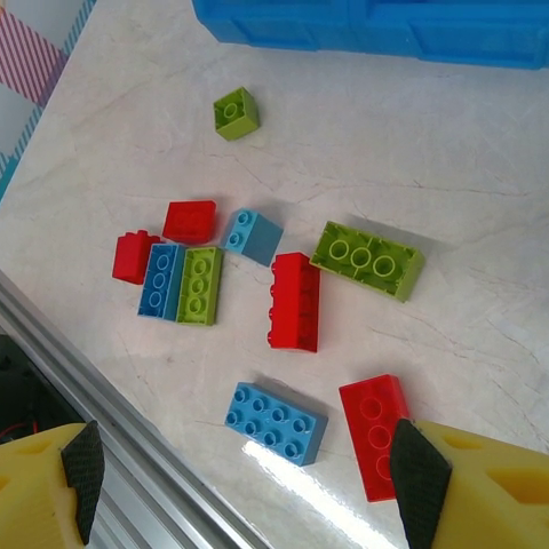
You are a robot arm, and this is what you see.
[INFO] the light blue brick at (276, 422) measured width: 3.2 cm
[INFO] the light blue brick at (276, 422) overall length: 6.6 cm
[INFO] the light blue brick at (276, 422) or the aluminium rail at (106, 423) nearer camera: the light blue brick
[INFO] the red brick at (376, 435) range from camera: 25.2 cm
